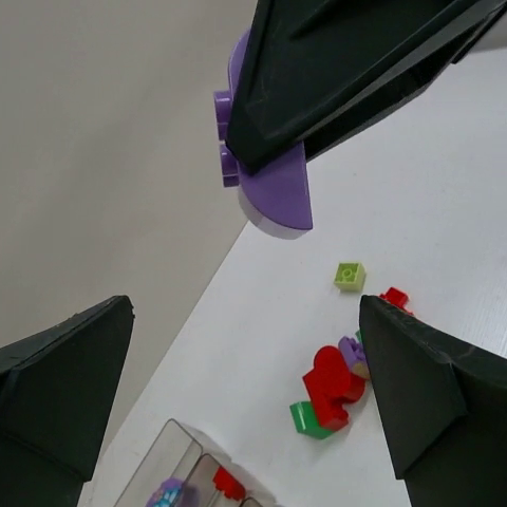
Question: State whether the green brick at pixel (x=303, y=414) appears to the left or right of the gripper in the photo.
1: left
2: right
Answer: 2: right

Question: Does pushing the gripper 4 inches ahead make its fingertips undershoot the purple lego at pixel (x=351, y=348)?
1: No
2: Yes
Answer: 2: Yes

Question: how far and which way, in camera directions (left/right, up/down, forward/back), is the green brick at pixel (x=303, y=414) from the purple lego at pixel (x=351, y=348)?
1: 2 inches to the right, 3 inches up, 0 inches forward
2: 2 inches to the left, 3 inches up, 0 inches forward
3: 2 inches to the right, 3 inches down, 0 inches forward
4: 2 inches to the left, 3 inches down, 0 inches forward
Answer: 4: 2 inches to the left, 3 inches down, 0 inches forward

